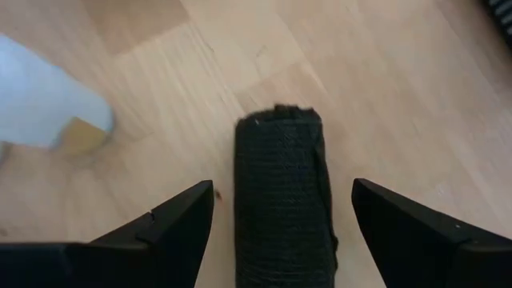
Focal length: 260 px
**Can you tell me which way the gripper should slide sideways to avoid the vial at pixel (44, 104)?**
right

**Image-space vertical direction of the black roll at pixel (282, 199) relative to the vial at pixel (44, 104): up or down?**
down

**one word, left or right: which side of the black roll at pixel (282, 199) is the vial at pixel (44, 104) on in the picture?**
left

